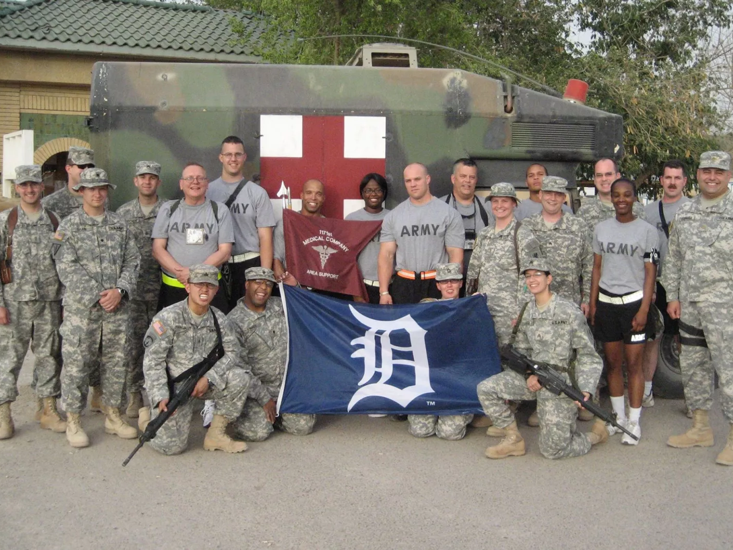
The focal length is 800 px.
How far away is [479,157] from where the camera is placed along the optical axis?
20.1 ft

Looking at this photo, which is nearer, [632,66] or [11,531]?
[11,531]

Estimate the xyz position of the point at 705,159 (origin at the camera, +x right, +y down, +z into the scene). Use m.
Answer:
(2.06, -0.70, 4.82)

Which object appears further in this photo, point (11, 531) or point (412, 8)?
point (412, 8)

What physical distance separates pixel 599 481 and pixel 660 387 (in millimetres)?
2129

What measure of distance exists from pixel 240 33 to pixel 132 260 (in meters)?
6.73

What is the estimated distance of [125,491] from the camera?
4.23m

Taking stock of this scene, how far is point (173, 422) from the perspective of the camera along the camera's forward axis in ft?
15.8

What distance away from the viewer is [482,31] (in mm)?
14649

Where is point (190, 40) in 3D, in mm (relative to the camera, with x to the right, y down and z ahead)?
(-3140, -4175, 14284)

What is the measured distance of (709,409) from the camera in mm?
5046

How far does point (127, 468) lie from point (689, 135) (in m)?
10.9

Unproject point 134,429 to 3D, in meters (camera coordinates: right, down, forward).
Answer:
(-1.50, 0.99, 5.19)

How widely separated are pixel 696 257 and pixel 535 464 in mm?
1607

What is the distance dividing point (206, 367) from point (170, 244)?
1.00 meters

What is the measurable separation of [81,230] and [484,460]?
291 cm

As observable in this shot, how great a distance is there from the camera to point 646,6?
1457 cm

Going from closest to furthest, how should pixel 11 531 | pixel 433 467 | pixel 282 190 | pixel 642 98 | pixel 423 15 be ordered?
pixel 11 531 < pixel 433 467 < pixel 282 190 < pixel 423 15 < pixel 642 98

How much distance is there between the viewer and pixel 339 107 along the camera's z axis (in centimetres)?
605

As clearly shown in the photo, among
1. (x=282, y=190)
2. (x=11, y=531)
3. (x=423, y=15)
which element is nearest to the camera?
(x=11, y=531)

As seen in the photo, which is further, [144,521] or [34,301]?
[34,301]

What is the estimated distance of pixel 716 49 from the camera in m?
14.8

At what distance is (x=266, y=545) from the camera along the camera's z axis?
3587 mm
